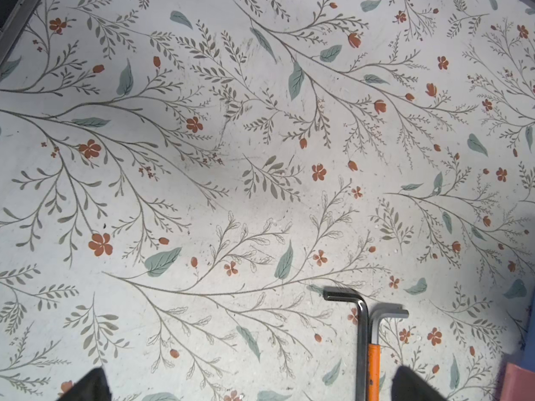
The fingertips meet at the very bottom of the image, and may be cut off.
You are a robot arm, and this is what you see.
Estimate how much forward motion is left before the fingertips draw level with the orange-sleeved hex key near (366, 389). Give it in centimetres.
11.1
In the gripper frame, how far must I translate up or down so I'm aligned with the orange-sleeved hex key near (366, 389)? Give it in centimetres. Positive means up.
-16.5
Sideways move to line up with the orange-sleeved hex key near (366, 389), please. Give it in centimetres. Count left as positive.
-11.1
